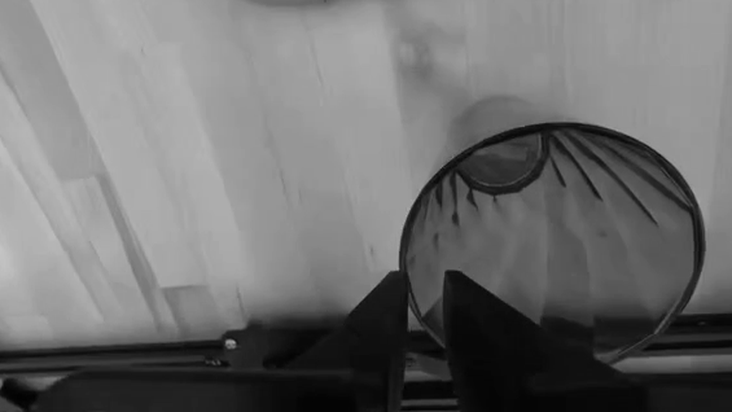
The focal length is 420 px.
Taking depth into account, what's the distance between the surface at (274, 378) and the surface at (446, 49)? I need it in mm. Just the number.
260
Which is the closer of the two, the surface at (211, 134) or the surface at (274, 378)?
surface at (274, 378)
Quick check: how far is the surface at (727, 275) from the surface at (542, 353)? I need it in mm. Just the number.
315
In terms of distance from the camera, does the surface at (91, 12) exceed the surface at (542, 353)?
yes
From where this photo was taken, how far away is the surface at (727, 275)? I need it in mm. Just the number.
280
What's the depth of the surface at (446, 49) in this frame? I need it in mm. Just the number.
263
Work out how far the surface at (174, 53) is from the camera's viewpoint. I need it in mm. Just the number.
293
